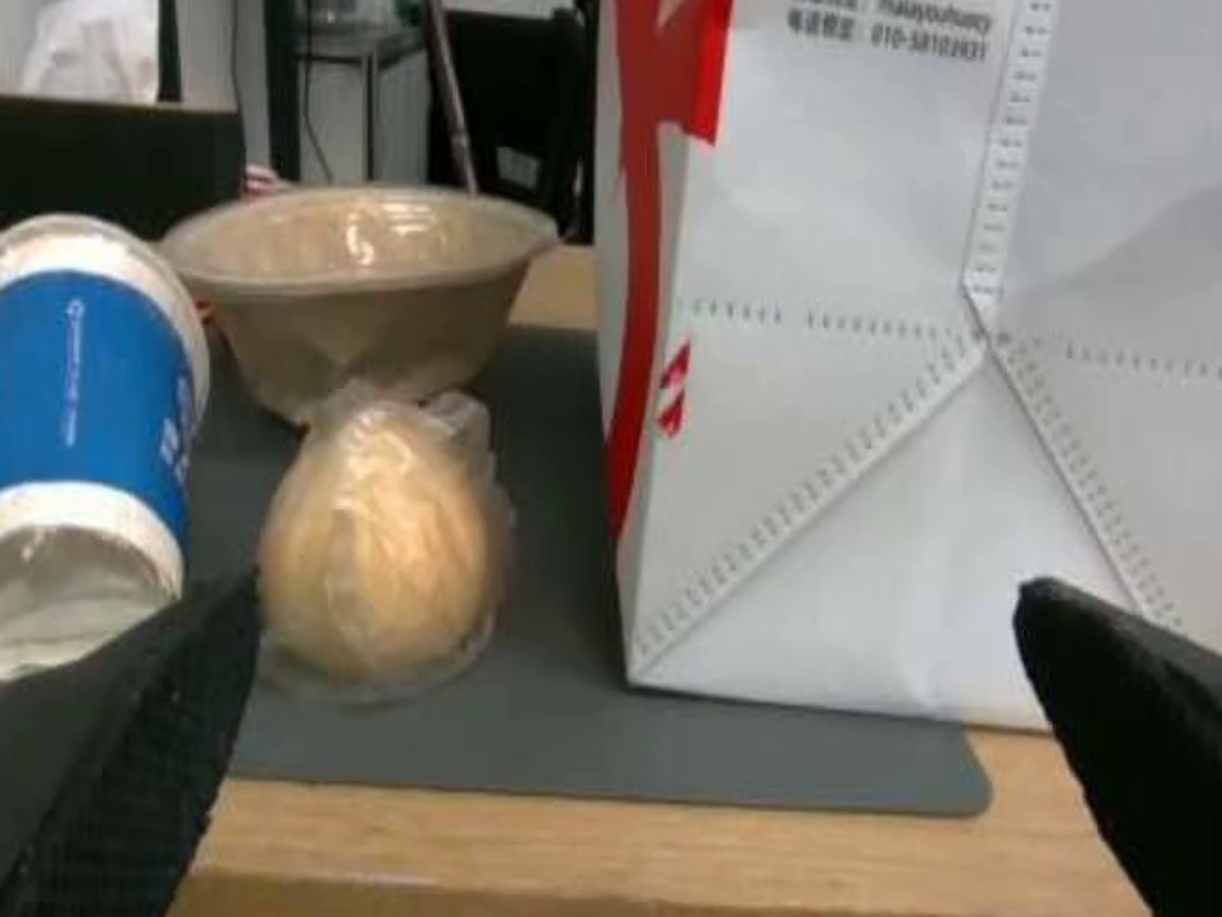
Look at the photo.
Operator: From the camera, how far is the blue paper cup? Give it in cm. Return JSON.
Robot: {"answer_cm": 29.1}
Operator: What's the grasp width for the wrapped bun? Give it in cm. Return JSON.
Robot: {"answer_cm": 8.4}
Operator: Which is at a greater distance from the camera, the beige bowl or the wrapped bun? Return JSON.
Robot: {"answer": "beige bowl"}
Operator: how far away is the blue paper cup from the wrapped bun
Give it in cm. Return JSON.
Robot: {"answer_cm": 10.7}
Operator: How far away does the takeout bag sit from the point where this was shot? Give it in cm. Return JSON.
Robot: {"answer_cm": 26.1}
